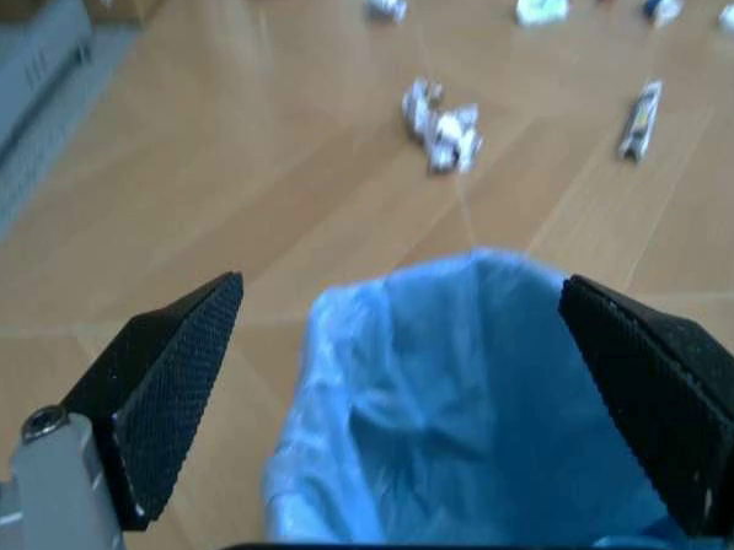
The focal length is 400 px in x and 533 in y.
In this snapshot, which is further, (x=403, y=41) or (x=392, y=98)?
(x=403, y=41)

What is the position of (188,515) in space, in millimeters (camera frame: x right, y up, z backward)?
(-203, -206, -448)

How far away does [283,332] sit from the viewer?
604 millimetres

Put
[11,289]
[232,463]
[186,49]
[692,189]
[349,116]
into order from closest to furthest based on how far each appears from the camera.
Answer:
[232,463] < [11,289] < [692,189] < [349,116] < [186,49]

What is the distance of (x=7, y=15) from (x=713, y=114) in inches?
72.90

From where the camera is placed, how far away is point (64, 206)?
0.807m

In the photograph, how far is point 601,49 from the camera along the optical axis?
1.183 meters

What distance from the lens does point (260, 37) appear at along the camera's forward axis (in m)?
1.287

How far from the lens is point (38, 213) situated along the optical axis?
2.613 feet

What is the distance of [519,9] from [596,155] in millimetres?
606

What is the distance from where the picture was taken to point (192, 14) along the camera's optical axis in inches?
54.75

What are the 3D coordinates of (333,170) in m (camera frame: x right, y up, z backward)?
(-0.070, 0.168, -0.852)

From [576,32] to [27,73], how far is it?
1517mm

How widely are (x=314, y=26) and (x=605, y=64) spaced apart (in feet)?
2.920

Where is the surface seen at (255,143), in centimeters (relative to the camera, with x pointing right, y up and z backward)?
(-26.0, 23.0, -92.5)

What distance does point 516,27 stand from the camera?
4.274 feet

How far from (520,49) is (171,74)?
103.9 centimetres

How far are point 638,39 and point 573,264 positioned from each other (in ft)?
3.013

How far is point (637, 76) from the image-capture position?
3.539ft

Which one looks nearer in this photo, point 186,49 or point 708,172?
point 708,172

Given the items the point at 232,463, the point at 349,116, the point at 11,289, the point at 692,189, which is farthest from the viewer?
the point at 349,116

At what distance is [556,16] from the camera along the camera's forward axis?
1.302 metres

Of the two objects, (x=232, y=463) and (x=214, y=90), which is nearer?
(x=232, y=463)
